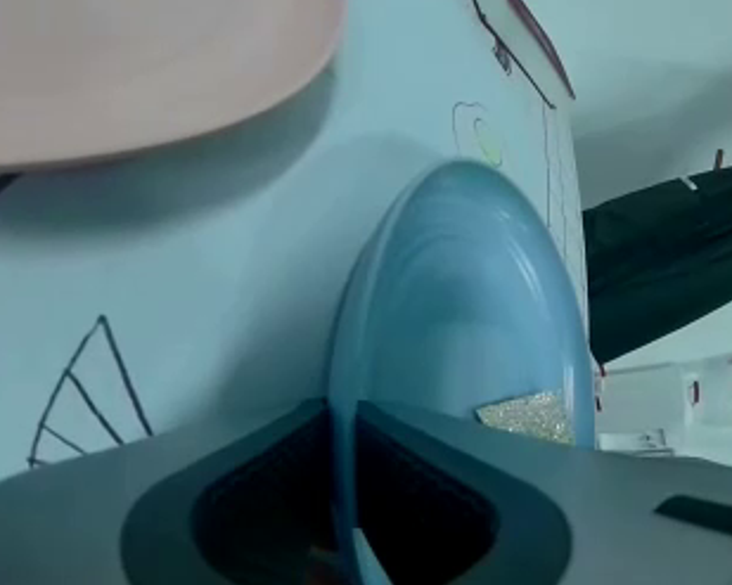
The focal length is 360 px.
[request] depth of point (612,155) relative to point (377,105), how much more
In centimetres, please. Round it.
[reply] 67
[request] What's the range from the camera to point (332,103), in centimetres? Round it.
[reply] 15
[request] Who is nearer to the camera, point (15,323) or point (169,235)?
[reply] point (15,323)
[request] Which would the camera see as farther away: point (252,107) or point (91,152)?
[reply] point (252,107)
